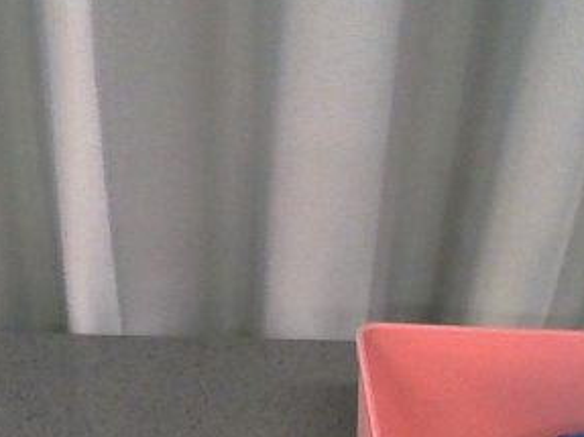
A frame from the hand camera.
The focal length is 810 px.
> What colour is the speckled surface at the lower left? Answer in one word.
Grey
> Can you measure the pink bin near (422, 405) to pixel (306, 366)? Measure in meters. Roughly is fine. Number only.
0.14
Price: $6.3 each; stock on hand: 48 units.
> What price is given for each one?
The price given is $6.3 each.
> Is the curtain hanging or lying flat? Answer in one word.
Hanging
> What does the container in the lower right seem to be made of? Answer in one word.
Plastic
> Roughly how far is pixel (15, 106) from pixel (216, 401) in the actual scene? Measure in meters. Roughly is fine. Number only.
0.27
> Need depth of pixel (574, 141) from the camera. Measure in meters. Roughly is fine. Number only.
0.59
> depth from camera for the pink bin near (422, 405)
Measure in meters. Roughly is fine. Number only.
0.51
